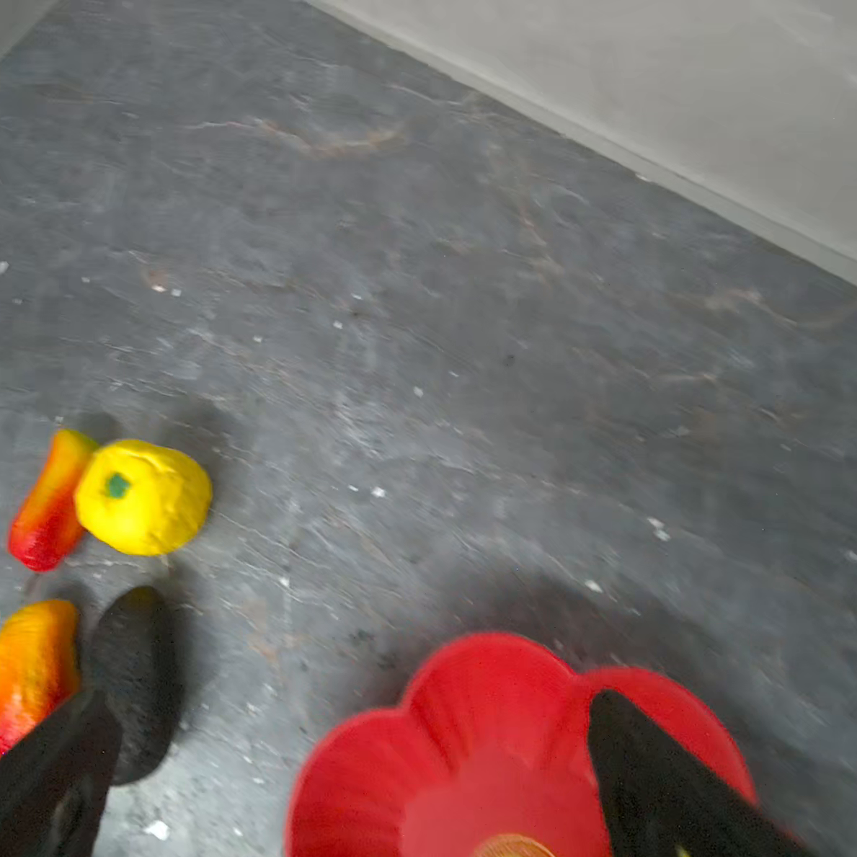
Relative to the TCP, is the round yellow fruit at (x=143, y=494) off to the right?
no

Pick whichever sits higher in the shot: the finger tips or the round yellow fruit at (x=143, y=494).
the round yellow fruit at (x=143, y=494)

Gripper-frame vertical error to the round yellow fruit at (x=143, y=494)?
0.058 m down

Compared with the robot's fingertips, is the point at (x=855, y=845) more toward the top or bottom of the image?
bottom

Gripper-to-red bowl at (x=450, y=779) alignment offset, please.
0.049 m right, then 0.190 m down

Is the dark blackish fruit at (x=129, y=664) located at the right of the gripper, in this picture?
no

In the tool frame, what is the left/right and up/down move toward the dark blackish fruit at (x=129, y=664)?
0.123 m left, then 0.135 m down

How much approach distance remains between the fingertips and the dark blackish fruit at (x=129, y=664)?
approximately 0.118 m

